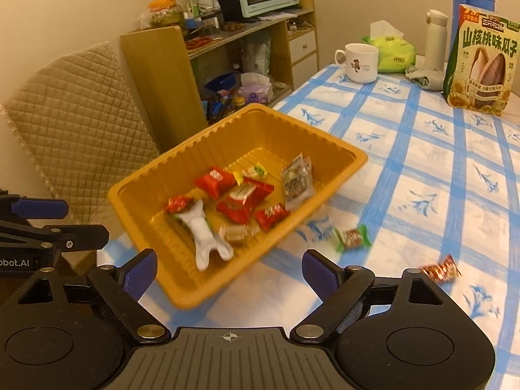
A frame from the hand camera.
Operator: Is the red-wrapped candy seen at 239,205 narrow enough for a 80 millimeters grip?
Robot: yep
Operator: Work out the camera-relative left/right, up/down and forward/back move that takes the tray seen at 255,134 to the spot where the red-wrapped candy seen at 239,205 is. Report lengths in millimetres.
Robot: left 30 / down 108 / back 106
